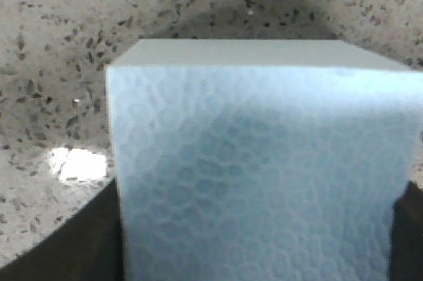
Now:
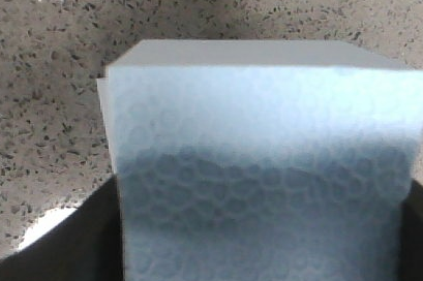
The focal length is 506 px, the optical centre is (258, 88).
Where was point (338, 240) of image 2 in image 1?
moved
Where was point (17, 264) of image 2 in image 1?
on the gripper
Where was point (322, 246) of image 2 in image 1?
moved
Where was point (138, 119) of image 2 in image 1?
moved
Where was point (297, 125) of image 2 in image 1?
moved
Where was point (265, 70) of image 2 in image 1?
moved
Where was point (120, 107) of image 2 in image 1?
moved
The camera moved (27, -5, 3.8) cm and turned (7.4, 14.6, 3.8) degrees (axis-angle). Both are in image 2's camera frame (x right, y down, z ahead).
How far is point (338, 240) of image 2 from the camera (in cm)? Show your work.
In image 1: it moved, so can't triangulate
Estimated depth ≈ 9.9 cm
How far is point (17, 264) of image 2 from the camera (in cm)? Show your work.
In image 1: it moves with the camera, so can't triangulate
Estimated depth ≈ 7.6 cm
